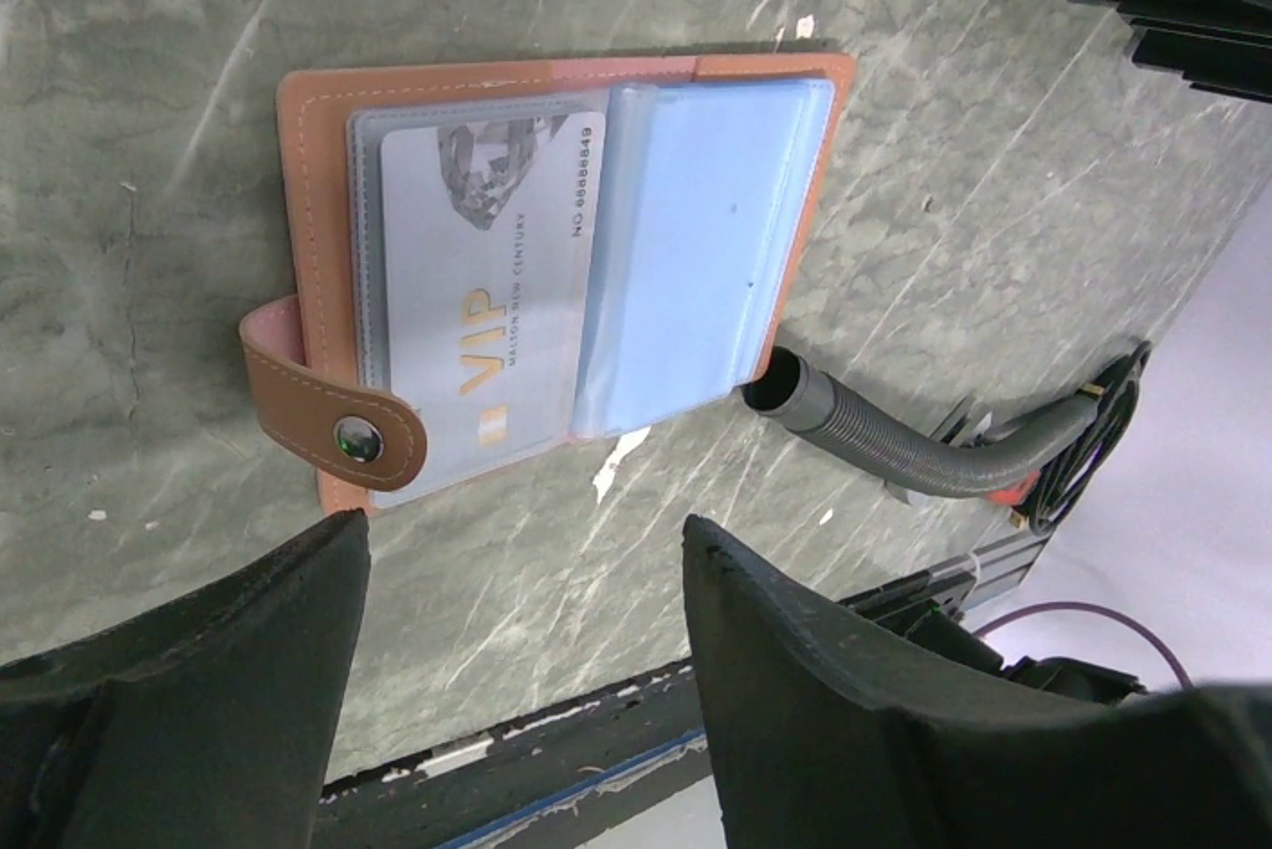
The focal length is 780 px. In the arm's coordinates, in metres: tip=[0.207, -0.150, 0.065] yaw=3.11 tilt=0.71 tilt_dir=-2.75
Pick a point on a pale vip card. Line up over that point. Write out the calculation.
Pale vip card: pixel (490, 184)
Going straight down, the gripper lands at: (404, 419)
Error right in the image ≈ 0.024 m
Error up in the image ≈ 0.050 m
Image right, in the arm's axes = (cos(yaw), sin(yaw)) = (cos(3.11), sin(3.11)) = (-1.000, 0.032)
Image up, in the arm's axes = (-sin(yaw), cos(yaw)) = (-0.032, -1.000)
Move = error right × image right + error up × image up = 0.024 × (-1.000, 0.032) + 0.050 × (-0.032, -1.000) = (-0.026, -0.049) m
Goal = tip + move = (0.207, -0.150) + (-0.026, -0.049) = (0.181, -0.199) m
Length of the move = √((-0.026)² + (-0.049)²) = 0.055 m
Lined up to begin with (within 0.02 m)? 0.055 ≥ 0.02, so no
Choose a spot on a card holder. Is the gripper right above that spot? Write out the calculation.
Card holder: pixel (341, 422)
Going straight down, the gripper lands at: (404, 419)
Error right in the image ≈ -0.025 m
Error up in the image ≈ 0.022 m
Image right, in the arm's axes = (cos(yaw), sin(yaw)) = (cos(3.11), sin(3.11)) = (-1.000, 0.032)
Image up, in the arm's axes = (-sin(yaw), cos(yaw)) = (-0.032, -1.000)
Move = error right × image right + error up × image up = -0.025 × (-1.000, 0.032) + 0.022 × (-0.032, -1.000) = (0.024, -0.023) m
Goal = tip + move = (0.207, -0.150) + (0.024, -0.023) = (0.231, -0.173) m
Length of the move = √(0.024² + (-0.023)²) = 0.033 m
Lined up (within 0.02 m)? 0.033 ≥ 0.02, so no
